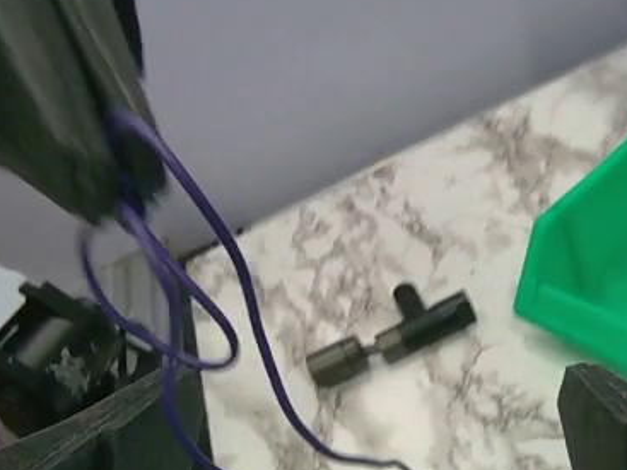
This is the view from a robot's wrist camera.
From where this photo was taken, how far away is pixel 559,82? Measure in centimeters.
70.1 cm
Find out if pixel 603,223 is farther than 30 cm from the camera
yep
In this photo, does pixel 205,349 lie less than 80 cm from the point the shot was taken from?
yep
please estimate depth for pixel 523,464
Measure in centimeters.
38.1 cm
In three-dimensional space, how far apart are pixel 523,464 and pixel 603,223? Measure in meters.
0.180 m
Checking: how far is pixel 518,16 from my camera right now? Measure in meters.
0.735 m
